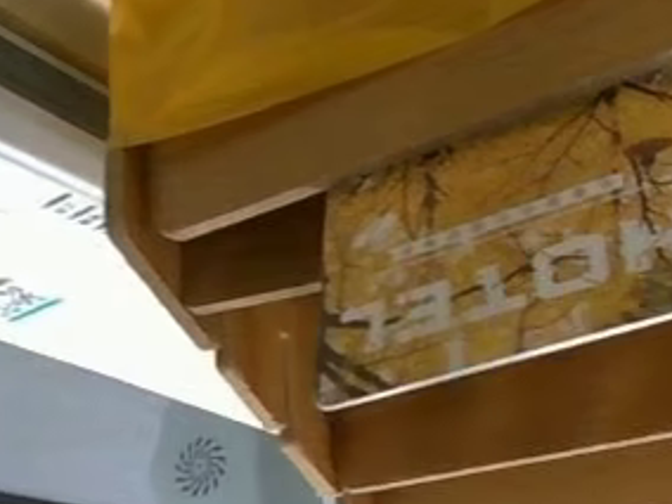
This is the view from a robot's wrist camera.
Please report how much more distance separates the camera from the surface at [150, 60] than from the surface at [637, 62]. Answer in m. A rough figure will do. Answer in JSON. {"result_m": 0.04}
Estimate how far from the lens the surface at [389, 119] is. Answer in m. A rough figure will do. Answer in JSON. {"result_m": 0.15}
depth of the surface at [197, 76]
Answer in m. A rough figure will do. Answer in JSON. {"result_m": 0.17}
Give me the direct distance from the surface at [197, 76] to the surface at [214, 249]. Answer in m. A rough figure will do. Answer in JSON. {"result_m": 0.03}
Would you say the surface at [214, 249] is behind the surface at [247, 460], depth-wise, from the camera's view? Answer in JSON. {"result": false}
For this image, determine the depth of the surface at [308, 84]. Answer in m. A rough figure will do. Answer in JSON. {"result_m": 0.16}
